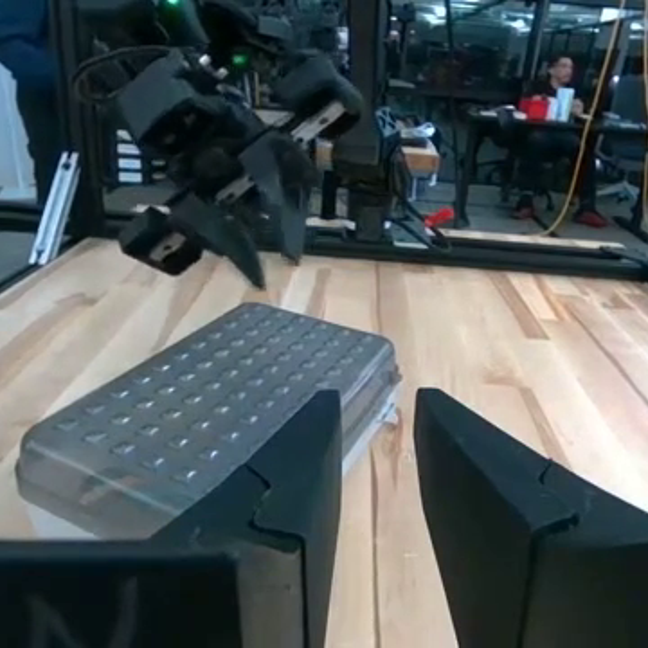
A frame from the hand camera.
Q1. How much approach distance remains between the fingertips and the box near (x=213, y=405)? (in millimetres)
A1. approximately 176 mm

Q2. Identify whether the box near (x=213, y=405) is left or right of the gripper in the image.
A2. left

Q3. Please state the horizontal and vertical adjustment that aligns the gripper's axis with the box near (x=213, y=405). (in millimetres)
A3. 77 mm to the left / 91 mm down

